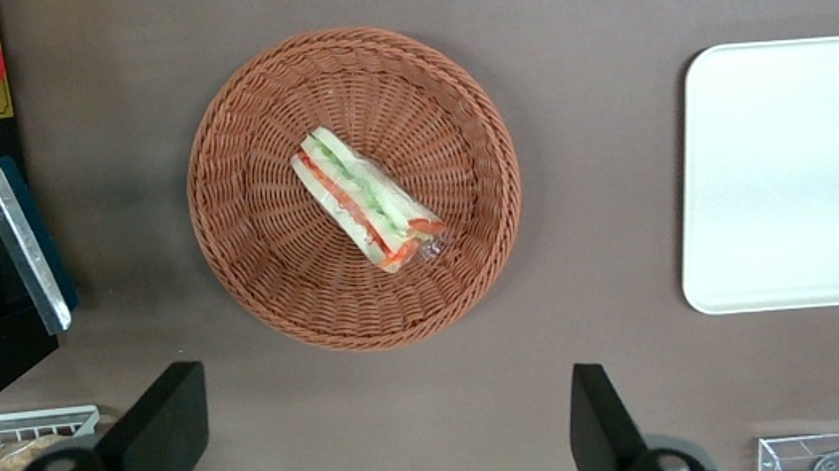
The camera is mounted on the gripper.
Lining my fingers up with the sandwich takes a sideways move of 0.044 m to the left.
The axial distance from the jaws to the sandwich is 0.344 m.
